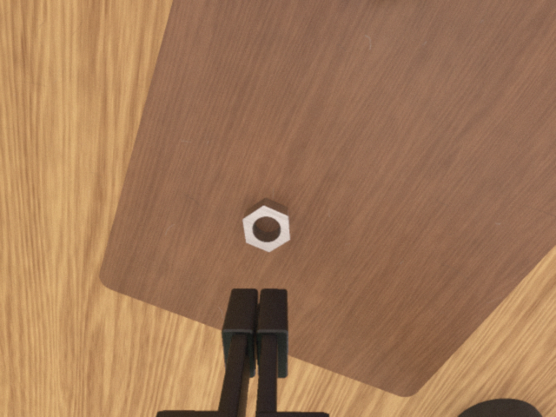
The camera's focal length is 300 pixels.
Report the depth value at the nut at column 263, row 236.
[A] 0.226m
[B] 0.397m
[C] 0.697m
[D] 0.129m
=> A
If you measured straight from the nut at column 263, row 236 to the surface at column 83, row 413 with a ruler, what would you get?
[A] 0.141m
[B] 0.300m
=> B
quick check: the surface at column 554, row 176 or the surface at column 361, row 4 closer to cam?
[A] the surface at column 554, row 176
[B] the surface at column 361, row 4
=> B
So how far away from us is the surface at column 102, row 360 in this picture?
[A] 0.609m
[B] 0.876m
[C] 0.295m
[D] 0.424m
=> C
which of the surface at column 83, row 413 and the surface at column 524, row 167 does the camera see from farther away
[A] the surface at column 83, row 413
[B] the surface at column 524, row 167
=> A
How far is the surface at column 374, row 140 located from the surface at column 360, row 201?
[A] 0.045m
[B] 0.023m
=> A
